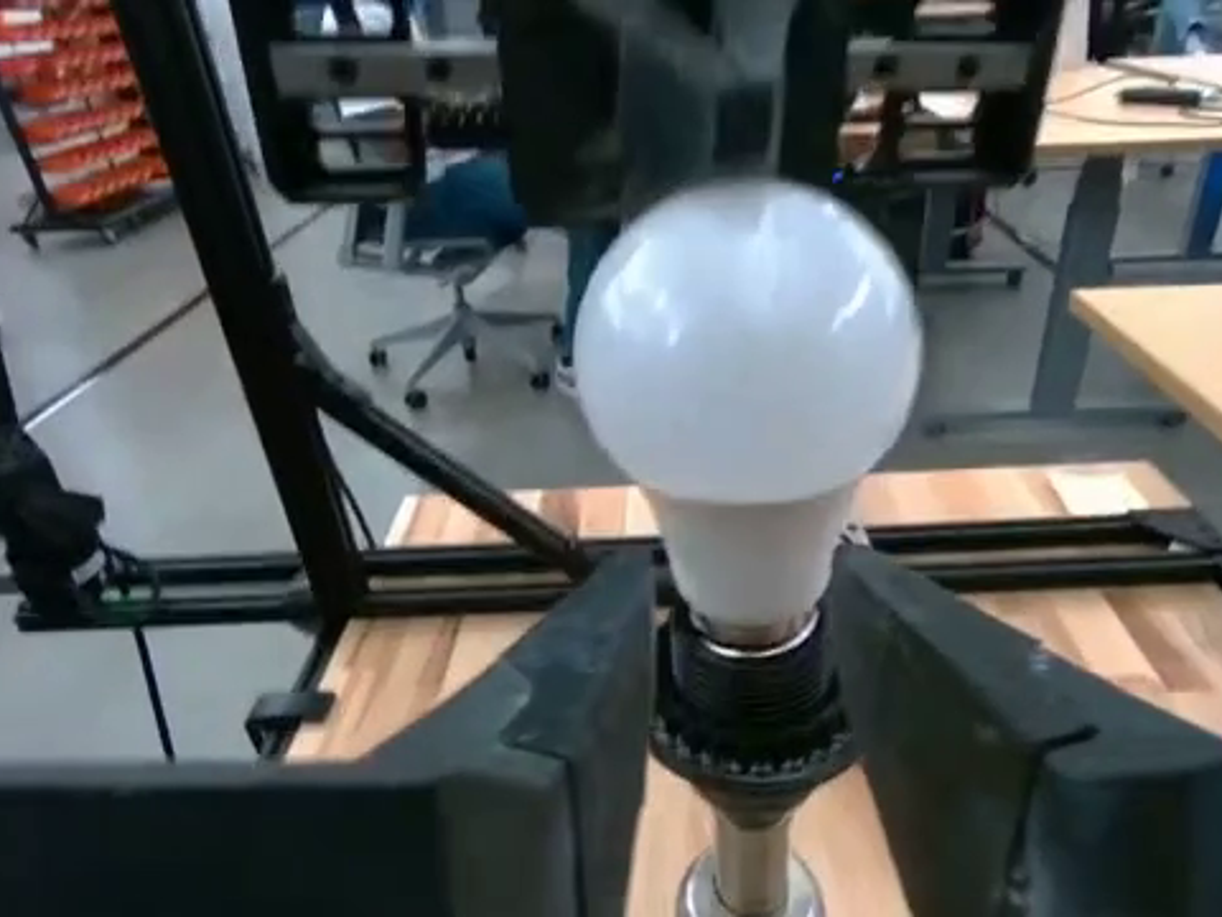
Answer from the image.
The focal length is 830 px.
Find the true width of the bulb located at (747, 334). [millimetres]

49 millimetres

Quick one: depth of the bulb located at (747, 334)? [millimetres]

113 millimetres

